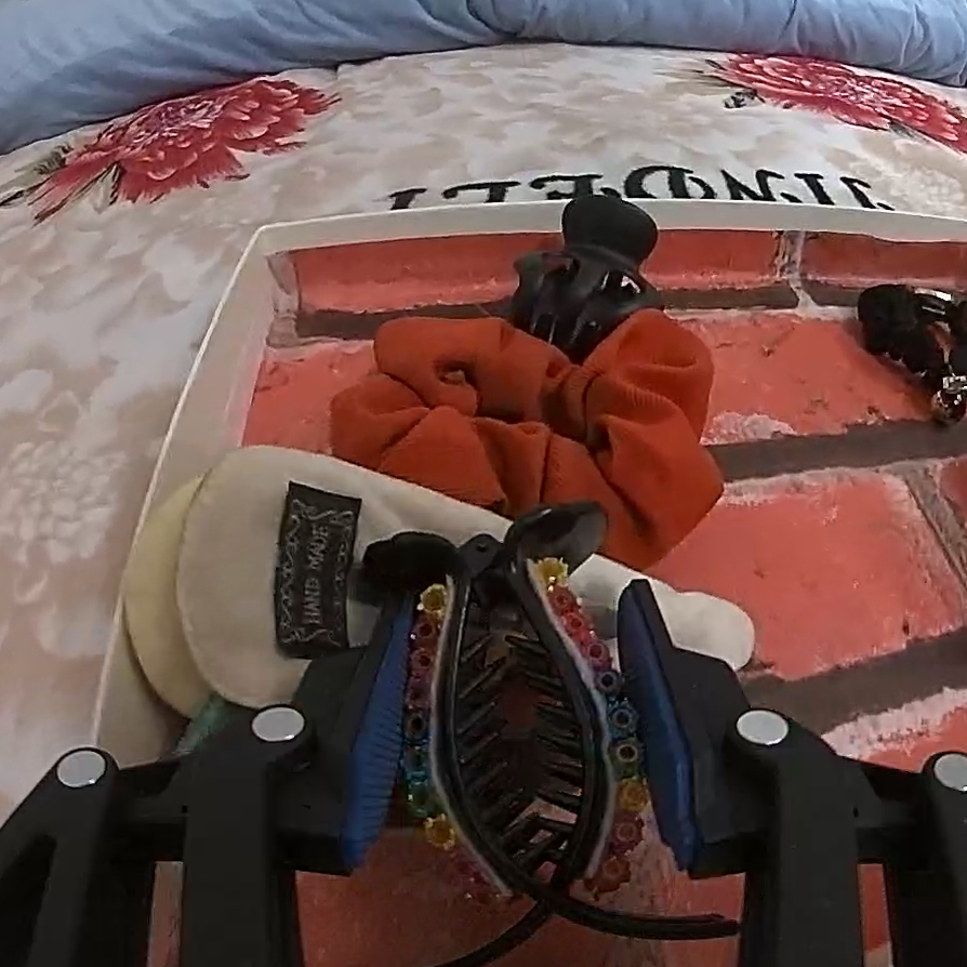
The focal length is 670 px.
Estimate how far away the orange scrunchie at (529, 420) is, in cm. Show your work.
True size ≈ 9.2 cm
Edges: (375, 338), (716, 465)
Apparent size = √((716 - 375)² + (465 - 338)²) = 364 px
Distance from the camera = focal length × true size / apparent size = 670 × 9.2 / 364 = 16.9 cm
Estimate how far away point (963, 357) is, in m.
0.20
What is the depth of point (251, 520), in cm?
11.2
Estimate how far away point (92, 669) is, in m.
0.14
